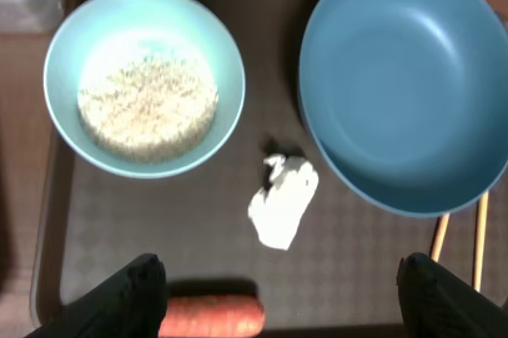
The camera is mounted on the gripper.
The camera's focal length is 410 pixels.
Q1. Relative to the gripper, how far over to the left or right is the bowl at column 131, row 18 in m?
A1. 0.099 to the left

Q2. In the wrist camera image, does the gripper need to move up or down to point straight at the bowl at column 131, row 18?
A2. up

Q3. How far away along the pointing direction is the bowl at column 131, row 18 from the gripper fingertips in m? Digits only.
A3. 0.206

